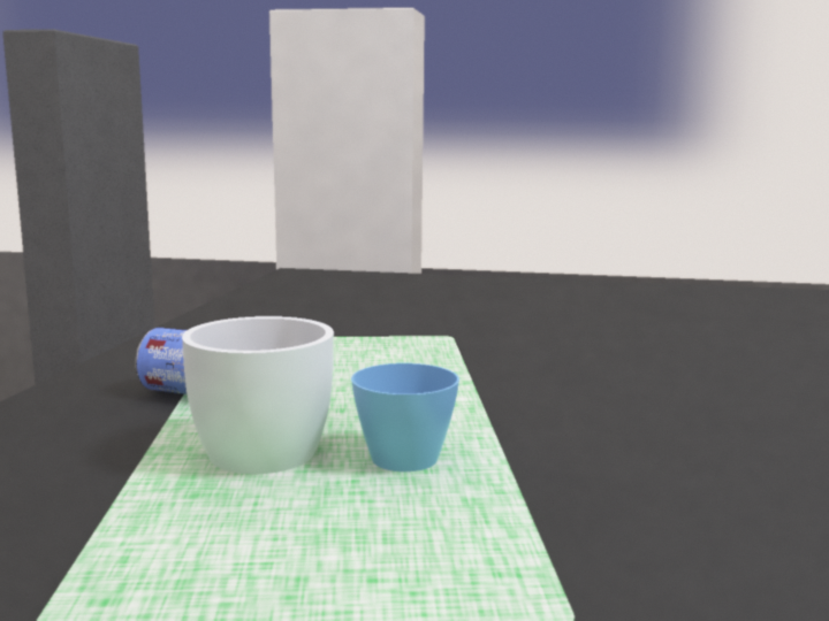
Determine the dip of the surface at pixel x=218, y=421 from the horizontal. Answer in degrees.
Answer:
About 82 deg
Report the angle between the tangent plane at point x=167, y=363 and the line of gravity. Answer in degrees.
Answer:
About 12 deg
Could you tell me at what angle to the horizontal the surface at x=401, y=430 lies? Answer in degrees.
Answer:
About 76 deg
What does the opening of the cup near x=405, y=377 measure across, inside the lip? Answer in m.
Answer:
About 0.07 m
